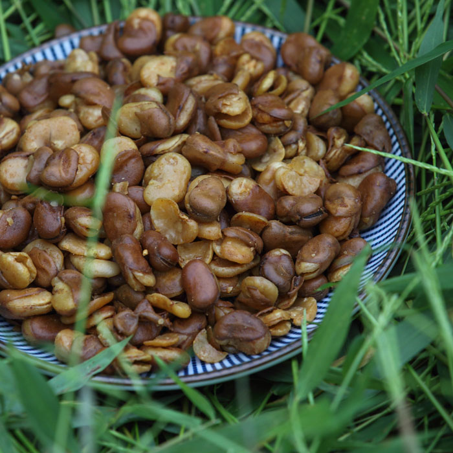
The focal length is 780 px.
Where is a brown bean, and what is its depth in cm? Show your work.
Position in the image: (242, 333)
Opposite edges: (214, 327), (270, 340)
Size in pixels = √((270 - 214)² + (340 - 327)²) = 57 px
Actual size ≈ 2.0 cm
Depth = focal length × actual size / size in pixels = 780 × 2.0 / 57 = 27.4 cm
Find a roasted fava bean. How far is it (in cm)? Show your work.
Position in the image: (211, 154)
Opposite edges: (184, 145), (241, 165)
Size in pixels = √((241 - 184)² + (165 - 145)²) = 60 px
Actual size ≈ 2.3 cm
Depth = focal length × actual size / size in pixels = 780 × 2.3 / 60 = 29.9 cm
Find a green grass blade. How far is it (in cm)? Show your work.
Position in the image: (331, 325)
Opposite edges: (300, 398), (367, 247)
Size in pixels = √((367 - 300)² + (398 - 247)²) = 165 px
Actual size ≈ 5.2 cm
Depth = focal length × actual size / size in pixels = 780 × 5.2 / 165 = 24.6 cm
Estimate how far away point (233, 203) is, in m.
0.293
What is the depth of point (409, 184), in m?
0.303
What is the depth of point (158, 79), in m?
0.324
